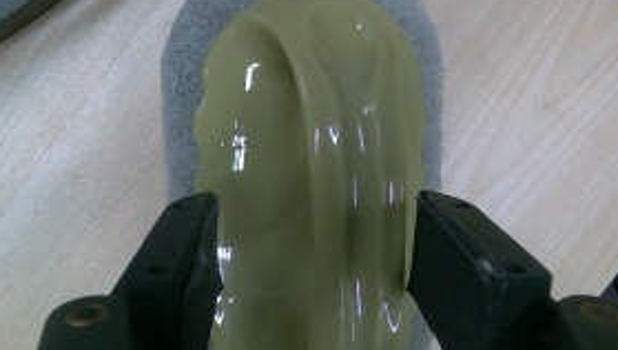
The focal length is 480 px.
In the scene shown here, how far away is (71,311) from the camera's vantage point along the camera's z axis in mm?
65

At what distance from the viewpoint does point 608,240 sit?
192 mm

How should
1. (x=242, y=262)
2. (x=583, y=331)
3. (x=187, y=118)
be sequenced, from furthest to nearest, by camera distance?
(x=187, y=118) → (x=242, y=262) → (x=583, y=331)

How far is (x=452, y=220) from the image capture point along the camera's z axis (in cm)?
9.0

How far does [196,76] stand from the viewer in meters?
0.130

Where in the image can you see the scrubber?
(300,100)

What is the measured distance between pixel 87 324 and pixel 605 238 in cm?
19.4

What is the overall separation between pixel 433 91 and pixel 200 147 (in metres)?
0.084

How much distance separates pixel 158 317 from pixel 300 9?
0.208ft

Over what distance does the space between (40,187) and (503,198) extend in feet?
0.508

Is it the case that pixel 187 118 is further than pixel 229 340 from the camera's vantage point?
Yes

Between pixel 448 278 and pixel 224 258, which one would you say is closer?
pixel 448 278

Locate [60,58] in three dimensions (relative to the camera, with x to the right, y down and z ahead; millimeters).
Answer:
(-71, -33, 133)

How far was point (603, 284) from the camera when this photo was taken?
0.194m

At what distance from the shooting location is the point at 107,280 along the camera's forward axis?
144mm

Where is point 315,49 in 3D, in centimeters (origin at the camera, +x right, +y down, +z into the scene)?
(0.1, -2.4, 9.3)

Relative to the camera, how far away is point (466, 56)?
16.8cm

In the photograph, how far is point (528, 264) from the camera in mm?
76
